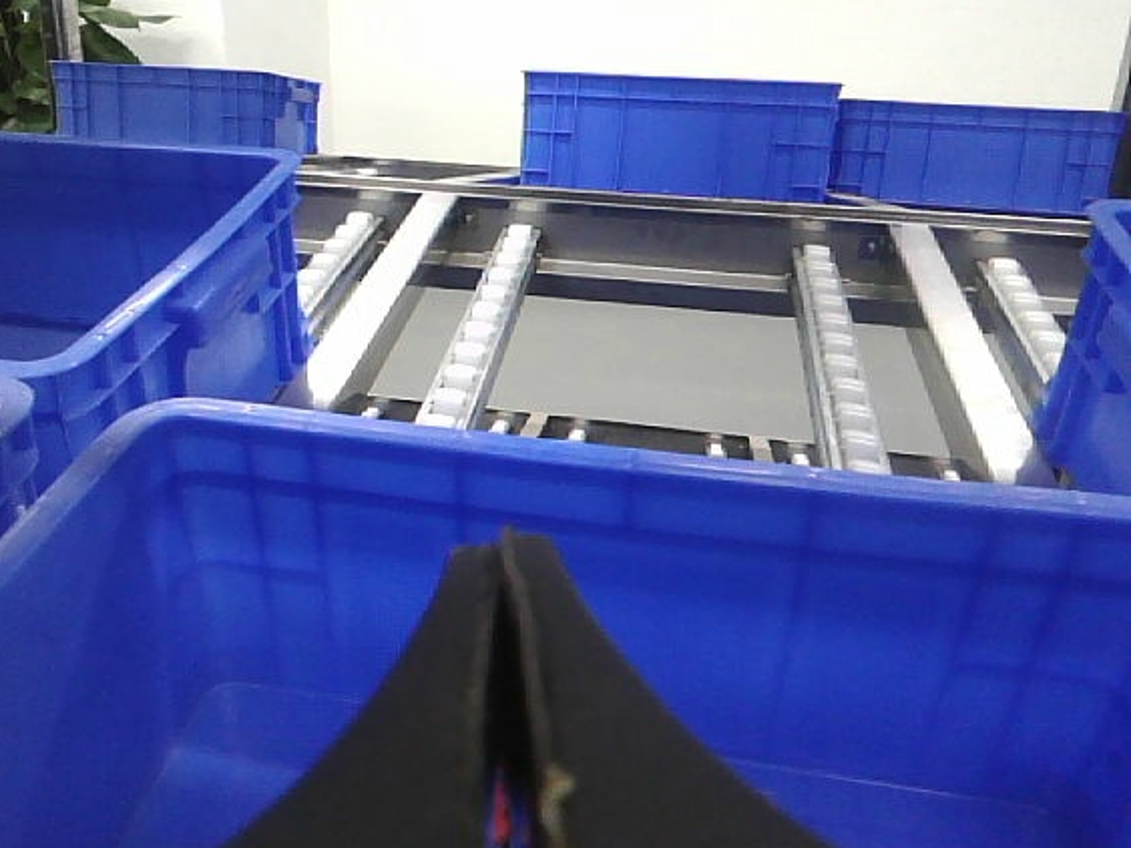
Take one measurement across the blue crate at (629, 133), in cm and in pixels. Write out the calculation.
True span ≈ 36.5 cm
Edge pixels: (525, 126), (830, 143)
Span in pixels = √((830 - 525)² + (143 - 126)²) = 305 px
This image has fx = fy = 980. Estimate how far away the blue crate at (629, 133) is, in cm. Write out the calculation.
Depth = focal length · true span / span in pixels = 980 · 36.5 / 305 = 117.3 cm
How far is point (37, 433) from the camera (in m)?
0.434
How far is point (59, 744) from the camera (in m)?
0.360
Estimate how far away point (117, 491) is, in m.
0.386
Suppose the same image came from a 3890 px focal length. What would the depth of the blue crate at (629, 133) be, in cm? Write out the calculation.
Depth = focal length · true span / span in pixels = 3890 · 36.5 / 305 = 465.5 cm
